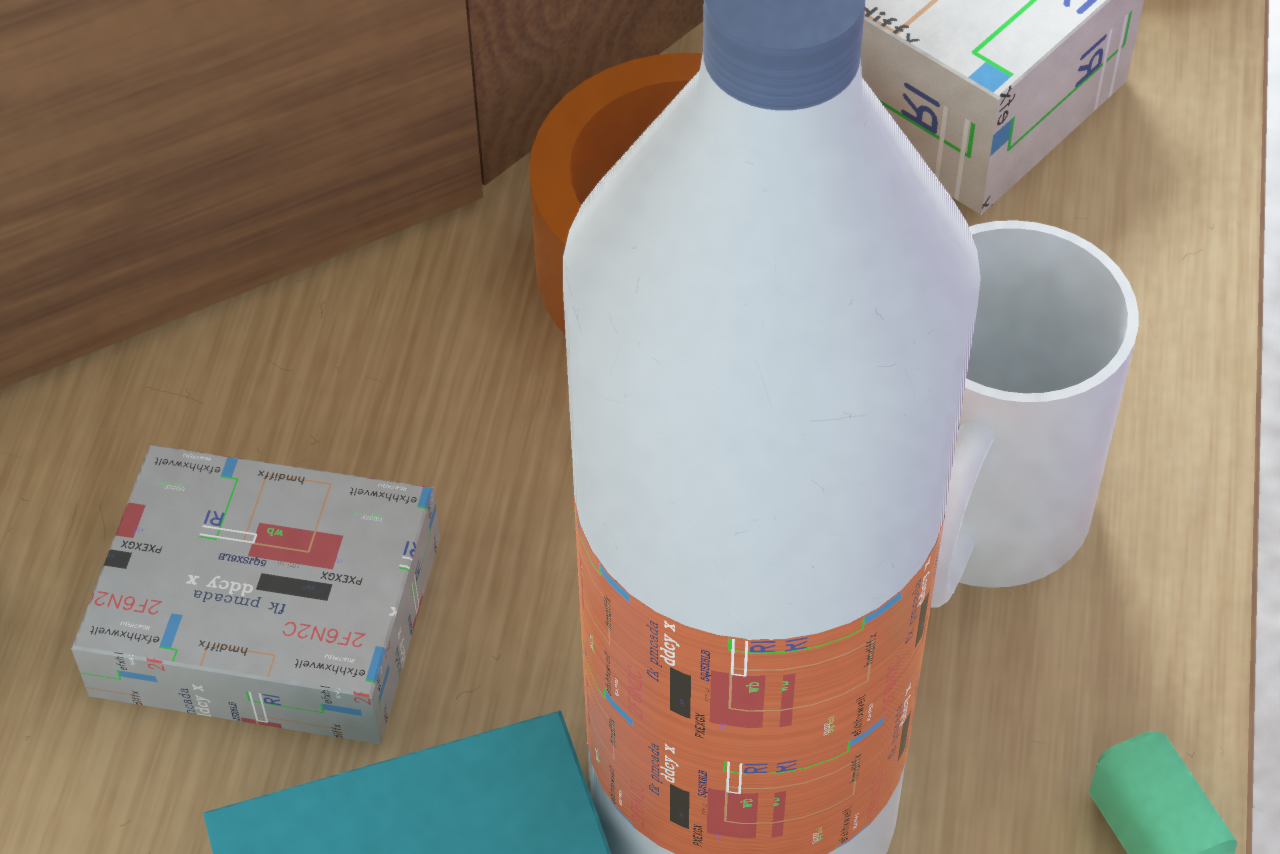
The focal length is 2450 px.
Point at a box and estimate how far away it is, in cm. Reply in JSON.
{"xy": [260, 594], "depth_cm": 71.2}
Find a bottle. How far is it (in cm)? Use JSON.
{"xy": [762, 445], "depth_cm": 49.4}
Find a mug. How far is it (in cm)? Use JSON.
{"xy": [1034, 439], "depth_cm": 68.4}
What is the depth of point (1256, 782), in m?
1.724
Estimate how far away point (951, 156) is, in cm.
82.5
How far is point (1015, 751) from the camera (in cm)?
71.1
